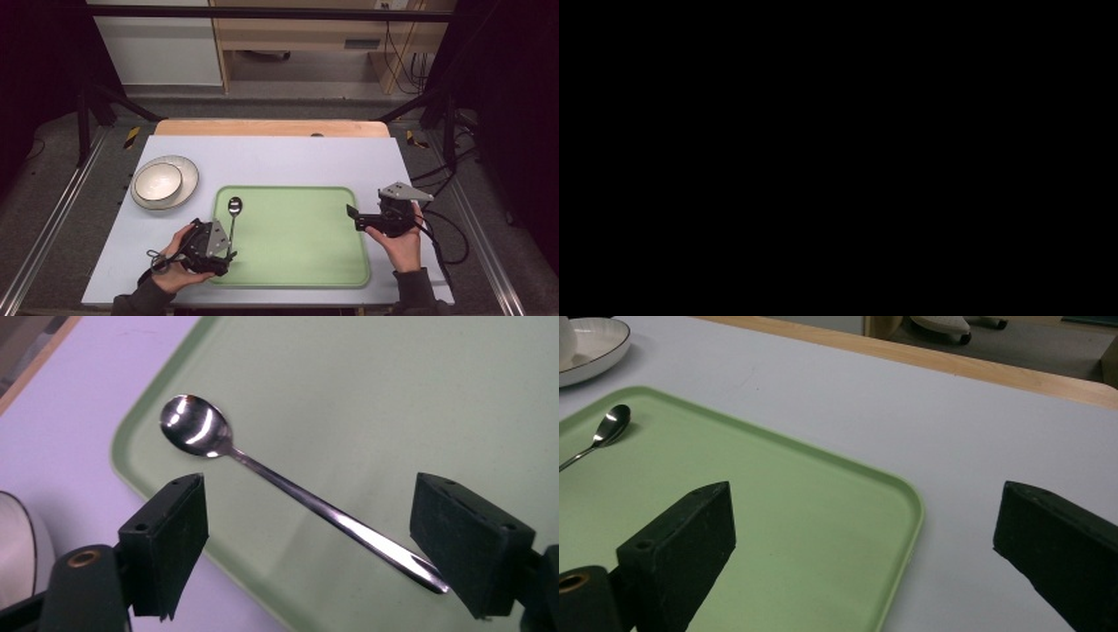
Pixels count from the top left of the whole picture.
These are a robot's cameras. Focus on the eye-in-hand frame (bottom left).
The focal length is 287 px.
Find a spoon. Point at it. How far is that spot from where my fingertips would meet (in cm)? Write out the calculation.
Where the fingertips would meet: pixel (304, 493), depth ~ 11.4 cm
Spoon: pixel (290, 490), depth ~ 15.4 cm
Ahead = object depth - fingertip depth = 15.4 - 11.4 = 4.0 cm
Right of the fingertips ~ -0.4 cm
Down from the fingertips ~ 0.1 cm
Straight-line distance = sqrt(ahead**2 + right**2 + down**2) = sqrt(4.0**2 + (-0.4)**2 + 0.1**2) = 4.0 cm
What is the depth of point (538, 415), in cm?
12.6
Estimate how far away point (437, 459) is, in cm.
13.4
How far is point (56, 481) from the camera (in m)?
0.23
